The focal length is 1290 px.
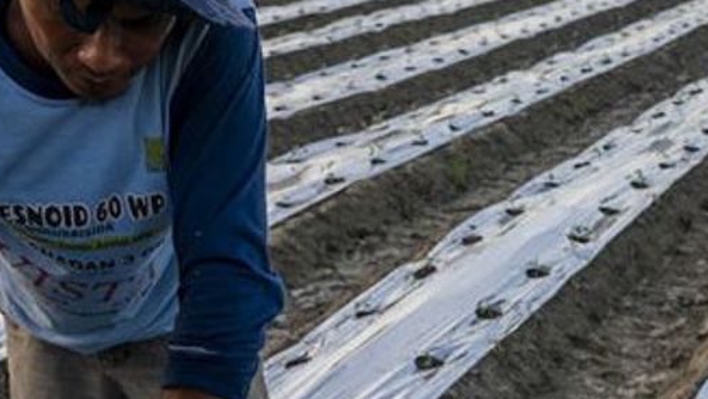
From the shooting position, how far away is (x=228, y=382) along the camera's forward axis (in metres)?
1.57

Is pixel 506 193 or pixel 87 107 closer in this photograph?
pixel 87 107

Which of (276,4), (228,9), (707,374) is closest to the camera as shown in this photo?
(228,9)

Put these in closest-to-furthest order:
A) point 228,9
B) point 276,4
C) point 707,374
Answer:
point 228,9 < point 707,374 < point 276,4

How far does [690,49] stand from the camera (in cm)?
868

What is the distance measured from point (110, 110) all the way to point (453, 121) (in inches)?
187

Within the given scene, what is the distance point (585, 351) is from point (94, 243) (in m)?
2.51

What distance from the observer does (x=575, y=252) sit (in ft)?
14.7

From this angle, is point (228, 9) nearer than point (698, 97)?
Yes

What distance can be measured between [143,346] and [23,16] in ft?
1.78

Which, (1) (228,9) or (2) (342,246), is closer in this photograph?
(1) (228,9)

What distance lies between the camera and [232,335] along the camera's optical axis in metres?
1.57

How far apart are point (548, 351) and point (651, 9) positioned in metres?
7.04

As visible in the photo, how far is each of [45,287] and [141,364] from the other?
0.18 m

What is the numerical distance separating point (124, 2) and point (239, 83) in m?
0.22

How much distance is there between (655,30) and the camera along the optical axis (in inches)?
358

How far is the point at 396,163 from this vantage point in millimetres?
5589

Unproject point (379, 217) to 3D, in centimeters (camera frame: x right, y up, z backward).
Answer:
(11, -7, -515)

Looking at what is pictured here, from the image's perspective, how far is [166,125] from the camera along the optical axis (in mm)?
1640

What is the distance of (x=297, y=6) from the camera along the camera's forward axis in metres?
9.86

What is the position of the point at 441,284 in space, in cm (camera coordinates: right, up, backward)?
(29, -28, -419)

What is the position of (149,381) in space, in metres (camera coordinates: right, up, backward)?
(-0.30, -0.27, -1.92)

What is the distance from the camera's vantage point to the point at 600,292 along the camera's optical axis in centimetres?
436
